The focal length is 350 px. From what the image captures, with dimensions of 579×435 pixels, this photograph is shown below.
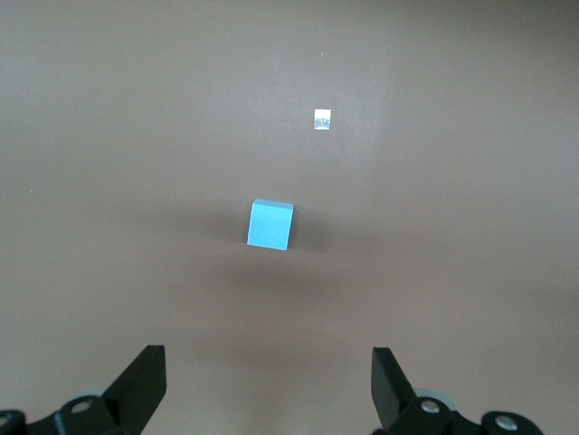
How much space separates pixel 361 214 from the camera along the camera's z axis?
22.20 inches

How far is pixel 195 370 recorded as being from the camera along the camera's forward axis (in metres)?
0.627

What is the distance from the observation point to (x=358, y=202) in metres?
0.560

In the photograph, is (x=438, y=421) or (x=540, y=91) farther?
(x=540, y=91)

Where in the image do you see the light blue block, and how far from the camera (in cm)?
(270,225), 51.7 cm

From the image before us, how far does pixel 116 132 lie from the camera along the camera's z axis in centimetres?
53.7

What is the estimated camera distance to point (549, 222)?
56.4cm

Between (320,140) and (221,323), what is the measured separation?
0.352 metres

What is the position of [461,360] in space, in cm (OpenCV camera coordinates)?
(30.2, 24.7, 62.0)

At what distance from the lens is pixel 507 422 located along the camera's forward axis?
0.095m

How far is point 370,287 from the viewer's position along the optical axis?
1.938 ft

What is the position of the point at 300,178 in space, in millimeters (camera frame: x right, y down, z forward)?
(13, -68, 551)

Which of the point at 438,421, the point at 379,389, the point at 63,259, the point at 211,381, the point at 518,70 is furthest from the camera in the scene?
the point at 211,381

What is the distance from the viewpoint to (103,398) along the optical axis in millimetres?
113

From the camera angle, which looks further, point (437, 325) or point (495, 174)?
point (437, 325)

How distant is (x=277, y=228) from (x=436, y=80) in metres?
0.323

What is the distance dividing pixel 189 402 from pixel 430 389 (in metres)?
0.442

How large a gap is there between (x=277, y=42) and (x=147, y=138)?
0.799 ft
